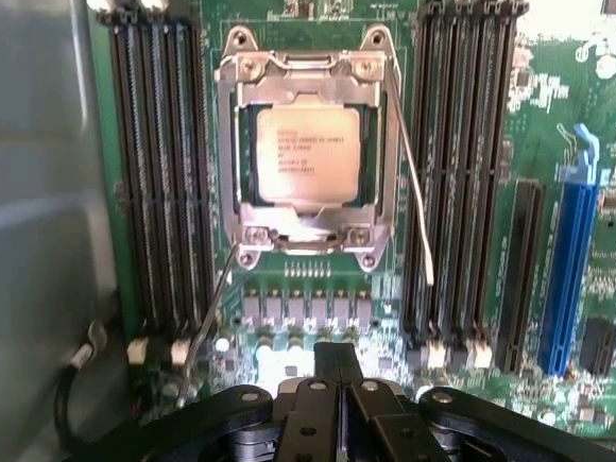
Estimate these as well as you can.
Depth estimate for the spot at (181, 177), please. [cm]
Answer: 18 cm
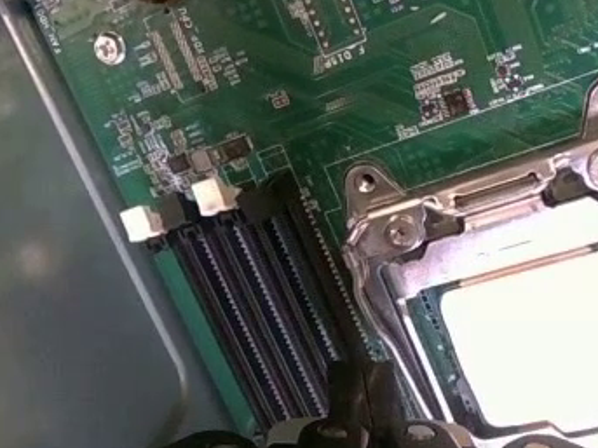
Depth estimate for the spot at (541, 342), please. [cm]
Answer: 15 cm
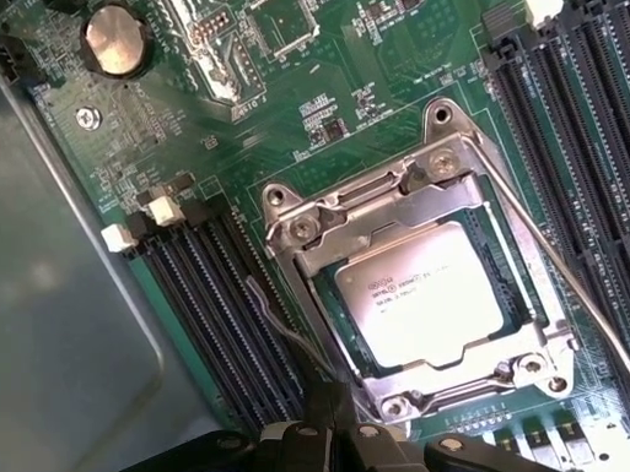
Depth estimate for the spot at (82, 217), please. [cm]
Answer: 16 cm
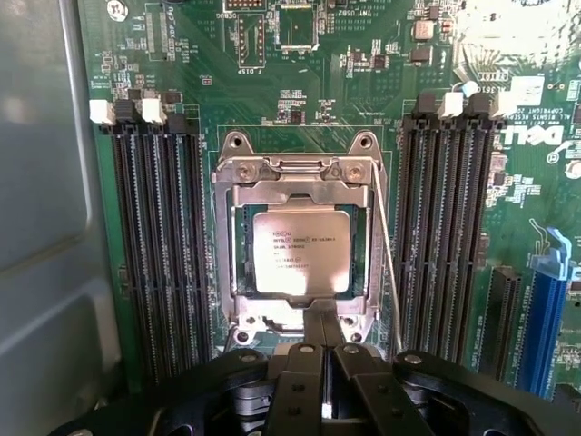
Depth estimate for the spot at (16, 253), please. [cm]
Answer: 12 cm
